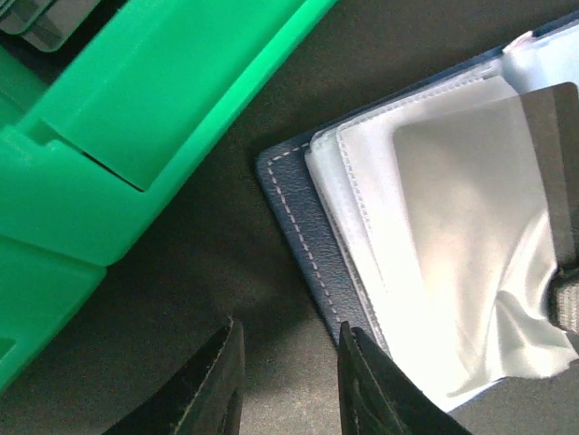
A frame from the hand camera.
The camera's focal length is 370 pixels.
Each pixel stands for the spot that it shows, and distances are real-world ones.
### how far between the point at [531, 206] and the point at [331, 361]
3.1 in

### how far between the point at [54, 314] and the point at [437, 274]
3.9 in

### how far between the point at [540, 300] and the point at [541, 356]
0.9 in

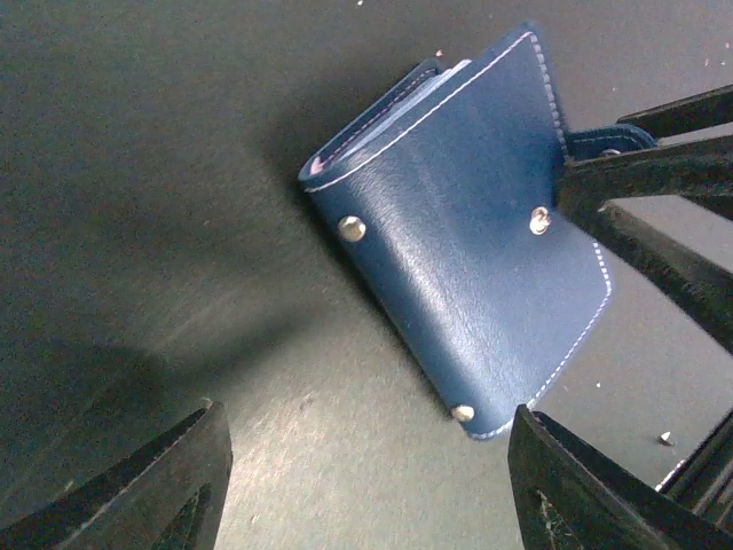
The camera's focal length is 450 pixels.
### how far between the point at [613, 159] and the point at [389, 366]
3.4 in

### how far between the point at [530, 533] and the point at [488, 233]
3.0 in

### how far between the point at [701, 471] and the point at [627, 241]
11.2 in

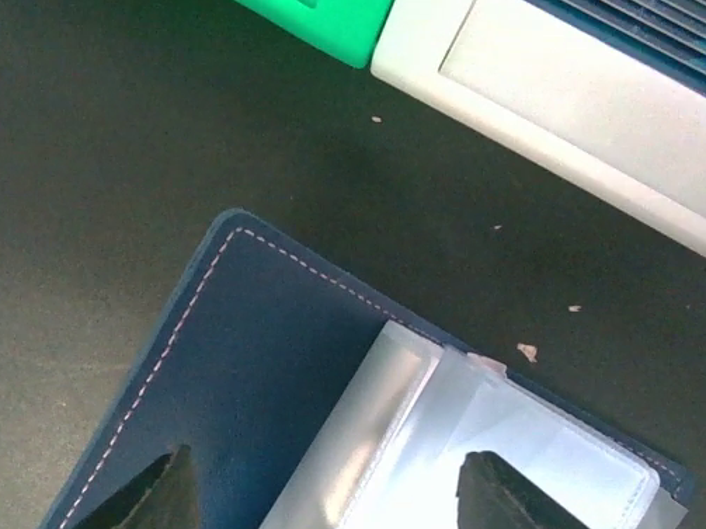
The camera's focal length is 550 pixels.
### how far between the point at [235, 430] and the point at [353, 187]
3.1 in

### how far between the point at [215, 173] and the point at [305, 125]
1.2 in

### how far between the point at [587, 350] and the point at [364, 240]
2.8 in

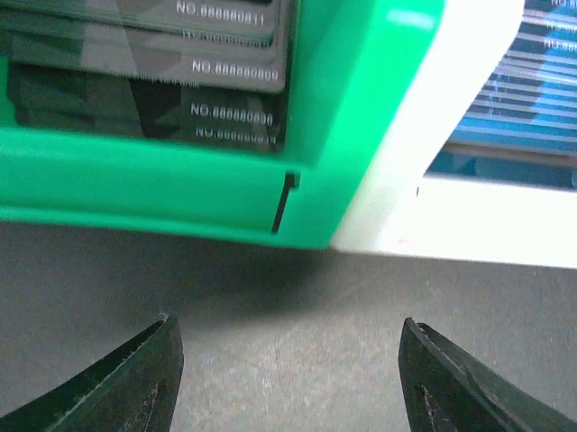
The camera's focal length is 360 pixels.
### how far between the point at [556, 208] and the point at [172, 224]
4.0 in

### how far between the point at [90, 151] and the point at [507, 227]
4.2 in

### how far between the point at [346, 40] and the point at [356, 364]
4.5 in

